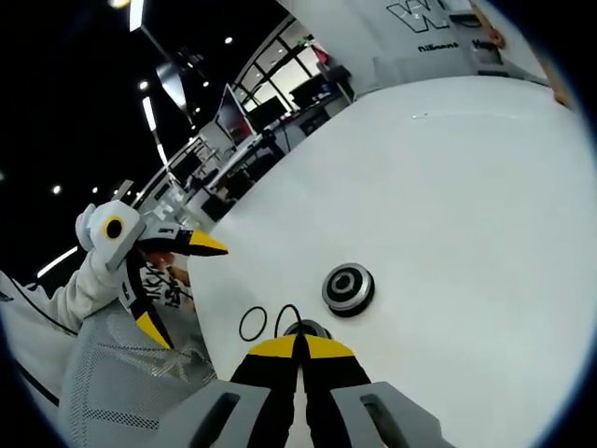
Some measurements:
**The point at <263, 75> further away than the point at <214, 278>?
[1] No
[2] Yes**
2

**Tell which is farther away: the point at <184, 177> or the point at <416, 239>.
[1] the point at <416, 239>
[2] the point at <184, 177>**
2

**how far away is the point at <382, 92> from the camera in this shot
[1] 128.8 centimeters
[2] 69.1 centimeters**
2

**At what distance from the camera does the point at <156, 169> appear?
[1] 384.5 centimeters
[2] 193.7 centimeters
[3] 97.5 centimeters
[4] 49.1 centimeters**
1

**Please tell me the depth of the point at <225, 304> as seen from the camera.
[1] 17.0 centimeters
[2] 25.9 centimeters**
2

